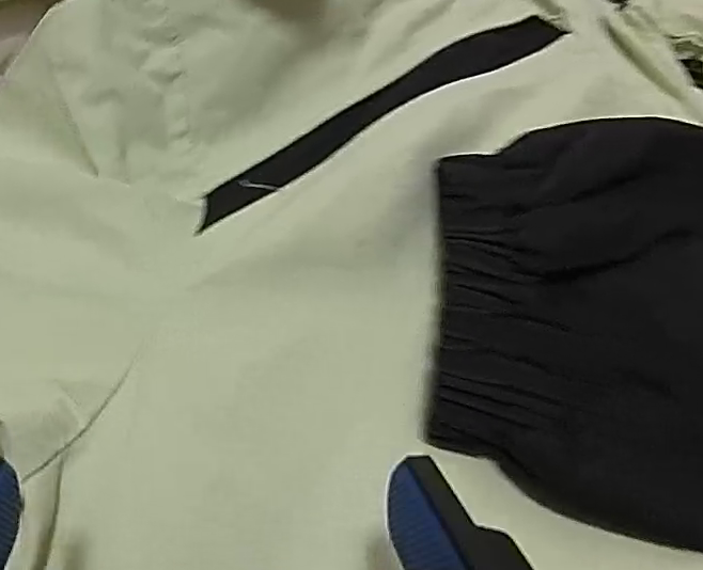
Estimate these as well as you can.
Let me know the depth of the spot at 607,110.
26.3 centimeters

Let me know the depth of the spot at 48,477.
15.7 centimeters

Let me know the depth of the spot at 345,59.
27.0 centimeters

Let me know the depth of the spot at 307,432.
17.7 centimeters

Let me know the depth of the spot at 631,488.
16.8 centimeters

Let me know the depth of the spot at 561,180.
23.0 centimeters

